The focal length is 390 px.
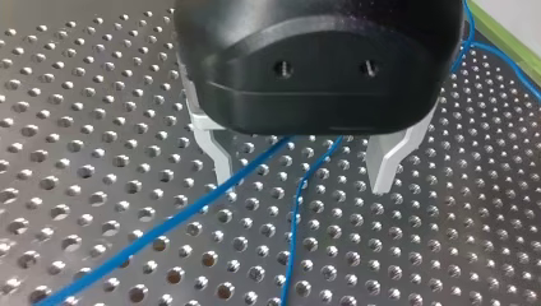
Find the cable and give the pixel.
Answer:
(192, 214)

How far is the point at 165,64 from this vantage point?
29.5 cm

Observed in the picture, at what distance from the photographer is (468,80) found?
15.32 inches

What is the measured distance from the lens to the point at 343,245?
247 millimetres

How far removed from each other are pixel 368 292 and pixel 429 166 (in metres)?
0.127

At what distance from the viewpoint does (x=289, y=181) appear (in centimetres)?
26.3

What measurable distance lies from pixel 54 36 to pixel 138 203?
15.2 centimetres

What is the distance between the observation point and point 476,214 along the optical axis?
0.292m

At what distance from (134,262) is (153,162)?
0.065m

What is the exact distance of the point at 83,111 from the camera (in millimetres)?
252

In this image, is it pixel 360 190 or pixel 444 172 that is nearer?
pixel 360 190

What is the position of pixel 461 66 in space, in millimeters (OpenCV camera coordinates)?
(191, -101, 399)

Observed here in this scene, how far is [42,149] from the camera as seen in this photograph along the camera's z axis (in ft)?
0.755

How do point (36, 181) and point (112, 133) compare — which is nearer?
point (36, 181)

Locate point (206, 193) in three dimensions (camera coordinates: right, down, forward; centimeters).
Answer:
(-4.3, 1.8, 24.3)

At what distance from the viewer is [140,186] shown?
233 millimetres

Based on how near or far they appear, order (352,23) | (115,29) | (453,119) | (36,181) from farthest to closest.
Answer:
(453,119)
(115,29)
(36,181)
(352,23)
